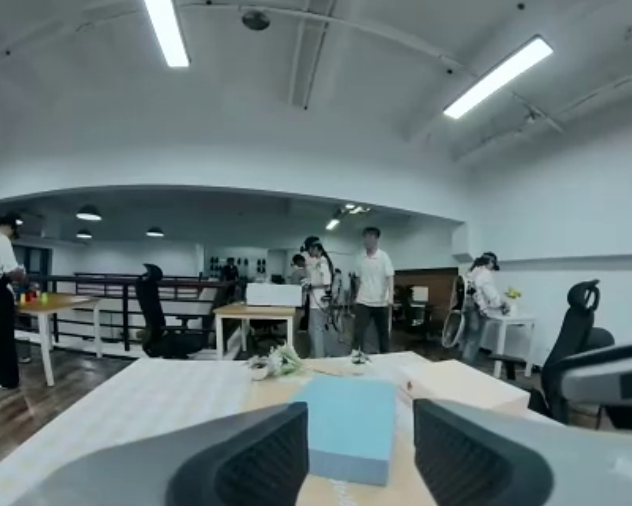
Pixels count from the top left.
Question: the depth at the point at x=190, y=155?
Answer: It's 2.80 m away.

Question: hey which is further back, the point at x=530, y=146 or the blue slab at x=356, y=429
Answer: The point at x=530, y=146 is more distant.

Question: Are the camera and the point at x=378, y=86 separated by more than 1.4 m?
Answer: Yes.

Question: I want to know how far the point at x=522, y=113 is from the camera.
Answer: It's roughly 2.04 m from the lens.

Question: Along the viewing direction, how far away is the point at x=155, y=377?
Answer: I'd estimate 0.67 m.

